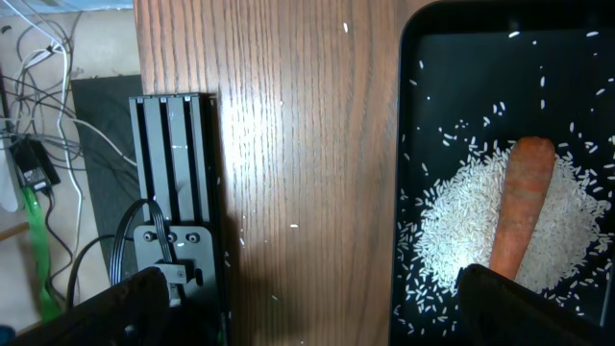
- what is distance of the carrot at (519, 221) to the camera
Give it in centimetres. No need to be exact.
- Around 22 centimetres.
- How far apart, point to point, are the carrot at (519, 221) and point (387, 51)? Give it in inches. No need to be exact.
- Just about 6 inches.
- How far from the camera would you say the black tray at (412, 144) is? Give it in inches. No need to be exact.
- About 10 inches.
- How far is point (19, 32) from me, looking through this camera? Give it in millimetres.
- Depth: 1072 millimetres.
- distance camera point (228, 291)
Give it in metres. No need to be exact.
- 0.28 metres, roughly.
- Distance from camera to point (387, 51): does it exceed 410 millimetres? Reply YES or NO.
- NO
